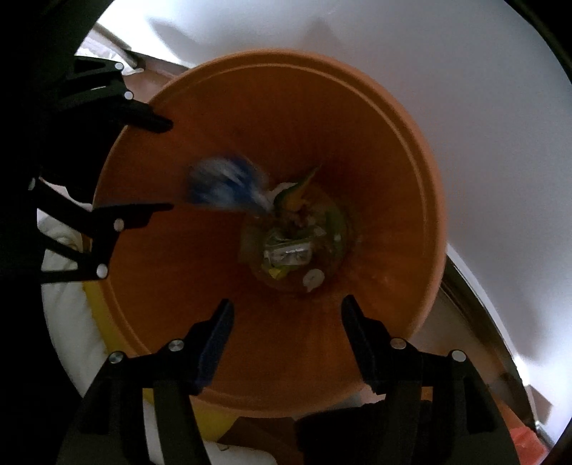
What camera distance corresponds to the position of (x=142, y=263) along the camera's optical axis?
0.572 ft

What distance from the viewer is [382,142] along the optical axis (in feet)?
0.38

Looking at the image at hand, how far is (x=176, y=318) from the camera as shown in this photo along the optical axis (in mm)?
173

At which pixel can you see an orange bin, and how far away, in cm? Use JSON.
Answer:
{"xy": [433, 215], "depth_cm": 9.5}

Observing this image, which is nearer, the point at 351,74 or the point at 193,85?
the point at 351,74

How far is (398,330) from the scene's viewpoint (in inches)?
3.99

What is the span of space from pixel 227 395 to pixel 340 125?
203 mm

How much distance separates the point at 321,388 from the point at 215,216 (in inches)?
8.08

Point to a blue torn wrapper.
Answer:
(225, 186)

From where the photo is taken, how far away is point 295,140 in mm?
183

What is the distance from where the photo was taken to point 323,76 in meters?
0.10

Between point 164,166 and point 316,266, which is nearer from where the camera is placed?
point 164,166

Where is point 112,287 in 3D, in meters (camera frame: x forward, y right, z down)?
(0.140, -0.148, 0.033)

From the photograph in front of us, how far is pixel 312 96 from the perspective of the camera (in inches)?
4.96

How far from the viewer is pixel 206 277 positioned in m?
0.22

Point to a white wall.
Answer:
(465, 89)

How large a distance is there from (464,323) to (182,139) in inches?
20.40

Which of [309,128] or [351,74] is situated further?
[309,128]

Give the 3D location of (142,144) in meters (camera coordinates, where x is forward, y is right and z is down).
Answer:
(0.142, -0.125, -0.089)

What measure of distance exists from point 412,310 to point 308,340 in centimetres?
9.5
